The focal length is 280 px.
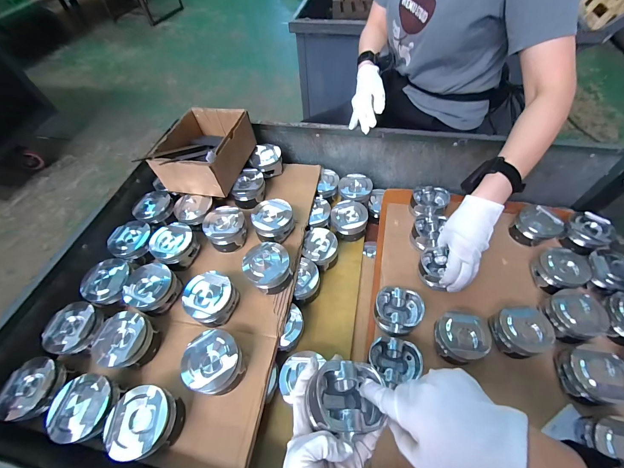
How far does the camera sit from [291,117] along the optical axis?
6.421 ft

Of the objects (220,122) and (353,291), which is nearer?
(353,291)

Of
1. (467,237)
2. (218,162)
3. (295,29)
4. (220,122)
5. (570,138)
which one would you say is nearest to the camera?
(467,237)

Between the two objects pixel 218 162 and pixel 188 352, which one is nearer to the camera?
pixel 188 352

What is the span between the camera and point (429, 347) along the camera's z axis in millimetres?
515

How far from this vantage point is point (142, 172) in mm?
661

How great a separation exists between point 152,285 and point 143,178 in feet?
0.998

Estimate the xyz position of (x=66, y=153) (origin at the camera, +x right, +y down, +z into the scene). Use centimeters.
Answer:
(-161.4, -52.9, 181.8)

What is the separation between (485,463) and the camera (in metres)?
0.226

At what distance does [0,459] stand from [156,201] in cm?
46.6

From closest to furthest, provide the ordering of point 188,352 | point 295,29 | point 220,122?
1. point 188,352
2. point 220,122
3. point 295,29

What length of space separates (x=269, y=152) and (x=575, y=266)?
0.691 metres

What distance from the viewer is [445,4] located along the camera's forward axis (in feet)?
1.856

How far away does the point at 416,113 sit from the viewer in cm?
75.7

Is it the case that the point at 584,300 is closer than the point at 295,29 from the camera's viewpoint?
Yes

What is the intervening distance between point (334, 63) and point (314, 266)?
106.9 cm

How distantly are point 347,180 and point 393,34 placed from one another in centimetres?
40.7

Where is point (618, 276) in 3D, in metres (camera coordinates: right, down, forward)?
(0.580, 0.080, 0.524)

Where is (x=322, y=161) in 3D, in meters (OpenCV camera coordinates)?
(0.028, -0.200, 0.759)

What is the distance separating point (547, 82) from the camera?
47.8cm

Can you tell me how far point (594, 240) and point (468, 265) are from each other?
0.323 metres

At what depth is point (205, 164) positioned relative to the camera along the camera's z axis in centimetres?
53.5

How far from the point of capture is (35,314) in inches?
18.85
